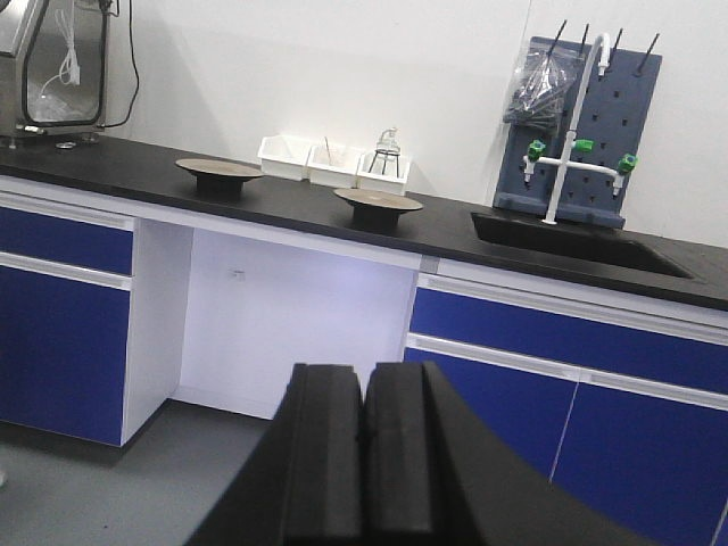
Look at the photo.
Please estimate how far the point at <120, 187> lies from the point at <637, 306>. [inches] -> 45.6
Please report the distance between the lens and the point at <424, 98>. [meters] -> 1.864
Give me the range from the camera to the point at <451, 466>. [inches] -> 3.1
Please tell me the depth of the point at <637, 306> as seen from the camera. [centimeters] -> 121.4
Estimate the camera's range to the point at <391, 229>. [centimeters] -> 130.3
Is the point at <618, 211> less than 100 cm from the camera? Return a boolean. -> False
